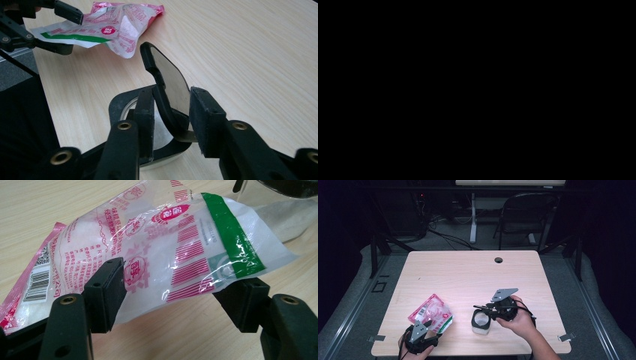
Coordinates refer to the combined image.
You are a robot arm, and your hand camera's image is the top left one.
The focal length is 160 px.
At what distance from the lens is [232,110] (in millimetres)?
248

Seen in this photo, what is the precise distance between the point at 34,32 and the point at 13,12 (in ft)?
0.189

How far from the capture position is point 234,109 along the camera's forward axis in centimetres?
24.9

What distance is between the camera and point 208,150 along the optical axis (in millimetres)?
79

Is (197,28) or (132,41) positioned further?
(197,28)

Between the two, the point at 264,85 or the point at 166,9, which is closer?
the point at 264,85

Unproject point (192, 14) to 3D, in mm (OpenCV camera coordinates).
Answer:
(74, -166, 357)

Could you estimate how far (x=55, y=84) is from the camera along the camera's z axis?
27.3 centimetres

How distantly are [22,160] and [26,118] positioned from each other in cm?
8.0

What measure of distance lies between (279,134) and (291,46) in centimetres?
18.9

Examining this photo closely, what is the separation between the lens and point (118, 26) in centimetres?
25.4

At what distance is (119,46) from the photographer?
236 millimetres

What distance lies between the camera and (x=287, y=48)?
30.9 cm

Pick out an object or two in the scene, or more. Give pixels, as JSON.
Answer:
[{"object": "bag", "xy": [112, 22]}]

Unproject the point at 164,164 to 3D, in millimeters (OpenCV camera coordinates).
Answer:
(7, 98, 213)

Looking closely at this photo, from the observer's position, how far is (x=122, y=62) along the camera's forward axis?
29.4 cm

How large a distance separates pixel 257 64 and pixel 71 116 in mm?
324

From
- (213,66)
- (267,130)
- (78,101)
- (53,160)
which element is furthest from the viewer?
(213,66)
